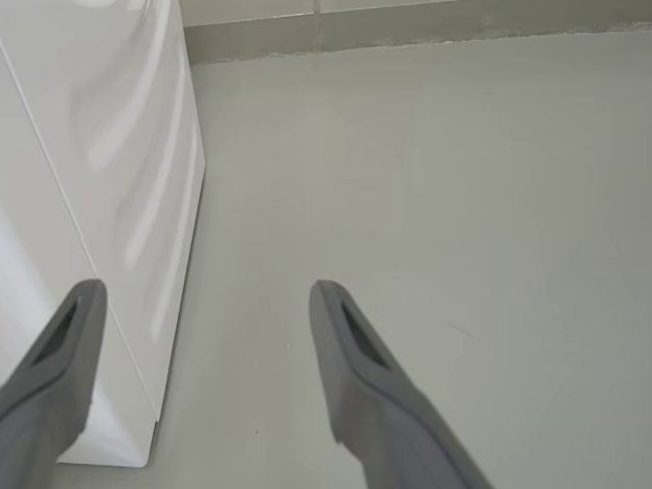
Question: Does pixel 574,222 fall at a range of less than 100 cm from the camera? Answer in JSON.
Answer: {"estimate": true}

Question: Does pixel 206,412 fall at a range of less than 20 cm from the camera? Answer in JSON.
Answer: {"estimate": false}

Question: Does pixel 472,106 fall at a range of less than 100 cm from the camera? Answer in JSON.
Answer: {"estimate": true}

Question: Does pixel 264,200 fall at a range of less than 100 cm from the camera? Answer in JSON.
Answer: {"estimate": true}

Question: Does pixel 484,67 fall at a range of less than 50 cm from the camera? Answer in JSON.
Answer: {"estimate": false}

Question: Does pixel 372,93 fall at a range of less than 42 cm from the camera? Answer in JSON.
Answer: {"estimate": false}

